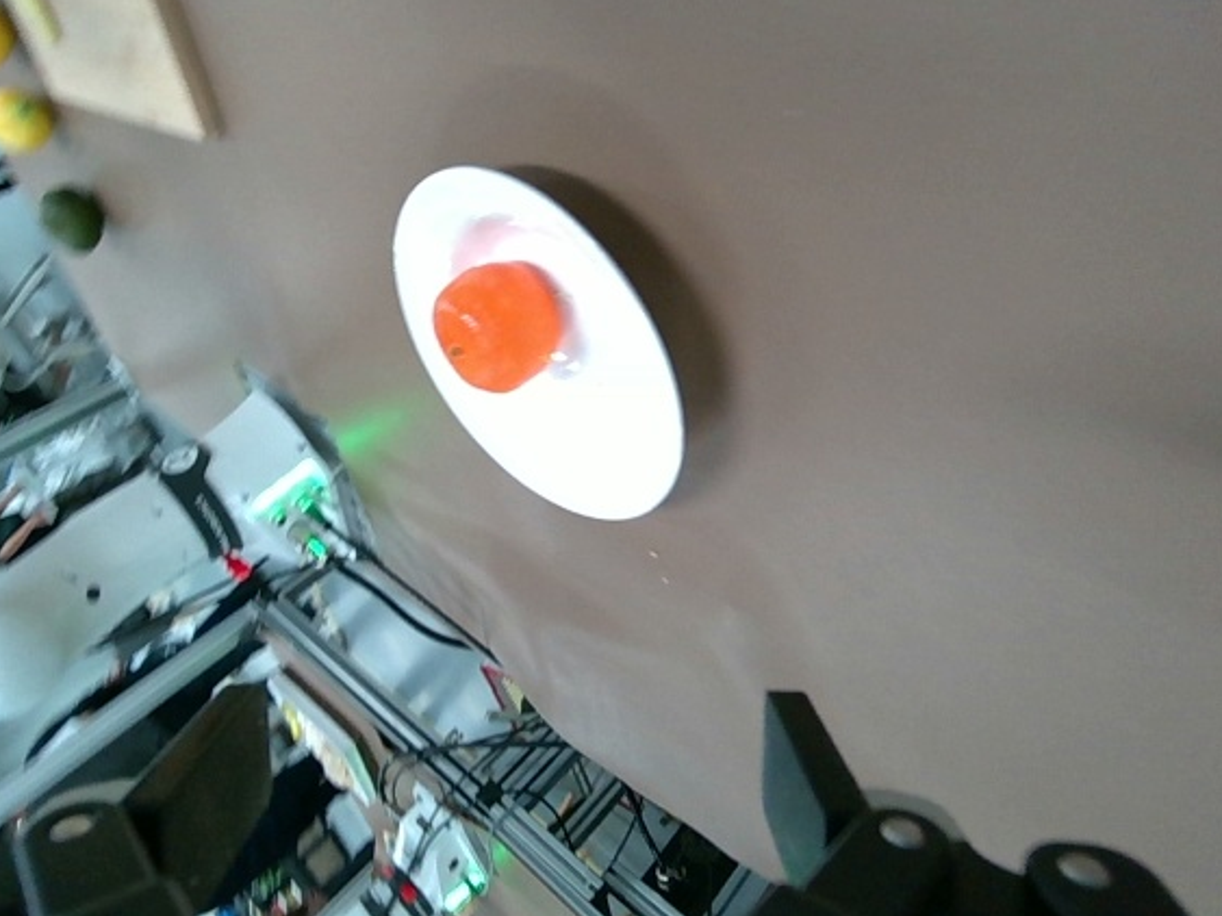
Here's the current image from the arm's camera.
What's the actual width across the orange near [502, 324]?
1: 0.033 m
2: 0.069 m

2

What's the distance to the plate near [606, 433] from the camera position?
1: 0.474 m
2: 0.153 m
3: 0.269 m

1

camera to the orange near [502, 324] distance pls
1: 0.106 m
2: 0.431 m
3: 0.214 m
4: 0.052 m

2

